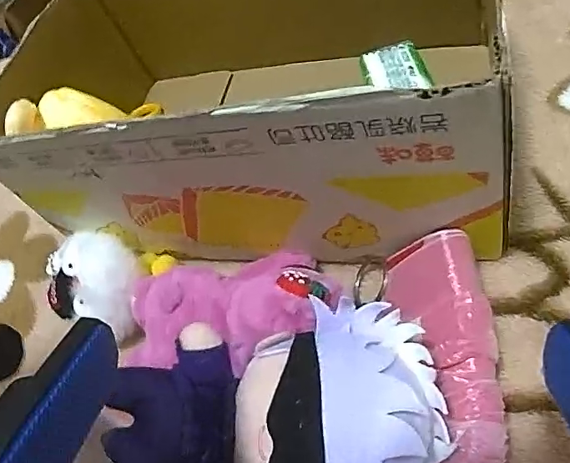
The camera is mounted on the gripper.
The depth of the spot at (288, 67) is 320 mm.
The spot at (159, 92) lies at roughly 353 mm from the camera.
The distance from the camera to the spot at (300, 347) is 157 mm.
The depth of the spot at (325, 356) is 153 mm.
Seen from the camera, the spot at (50, 66) lies at a depth of 269 mm.
The spot at (433, 166) has a depth from the camera of 164 mm.
